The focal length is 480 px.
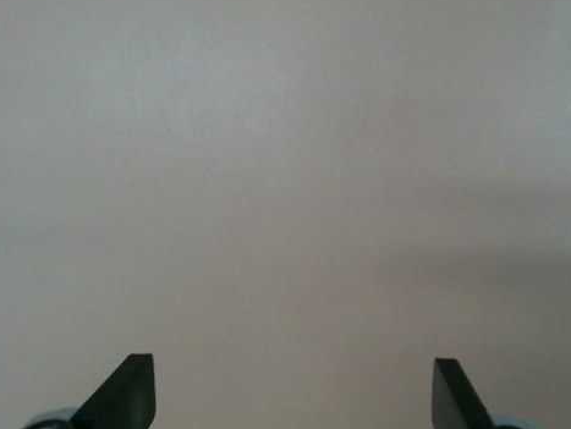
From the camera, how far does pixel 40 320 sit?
69.4 cm

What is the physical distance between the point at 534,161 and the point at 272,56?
35.5 centimetres

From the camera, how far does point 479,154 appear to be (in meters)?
0.576

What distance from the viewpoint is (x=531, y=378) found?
0.616 metres

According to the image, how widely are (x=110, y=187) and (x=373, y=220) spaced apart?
350mm

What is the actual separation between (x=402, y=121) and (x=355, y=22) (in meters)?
0.135

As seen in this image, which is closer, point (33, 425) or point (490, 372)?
point (33, 425)

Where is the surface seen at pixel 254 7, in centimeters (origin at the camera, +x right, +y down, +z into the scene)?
(-3.7, -25.6, 58.2)

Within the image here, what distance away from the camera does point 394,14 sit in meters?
0.561

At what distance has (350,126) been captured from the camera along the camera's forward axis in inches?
23.29

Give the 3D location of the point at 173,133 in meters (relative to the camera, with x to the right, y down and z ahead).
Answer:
(-0.144, -0.105, 0.623)

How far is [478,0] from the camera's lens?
545mm

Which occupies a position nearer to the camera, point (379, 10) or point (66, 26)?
point (379, 10)

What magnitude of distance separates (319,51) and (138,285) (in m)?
0.393

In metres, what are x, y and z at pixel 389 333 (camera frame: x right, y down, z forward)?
(0.140, 0.159, 0.631)

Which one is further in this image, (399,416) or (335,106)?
(399,416)

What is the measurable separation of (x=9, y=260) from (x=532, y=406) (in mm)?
745

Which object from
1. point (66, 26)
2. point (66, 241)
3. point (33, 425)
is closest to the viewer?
point (33, 425)

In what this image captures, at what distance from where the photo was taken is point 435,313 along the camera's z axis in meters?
0.618

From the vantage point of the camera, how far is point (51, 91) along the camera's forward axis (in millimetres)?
634

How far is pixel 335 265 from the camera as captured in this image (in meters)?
0.625

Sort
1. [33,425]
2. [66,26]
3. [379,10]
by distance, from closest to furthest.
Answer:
[33,425] → [379,10] → [66,26]

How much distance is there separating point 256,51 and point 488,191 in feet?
1.122
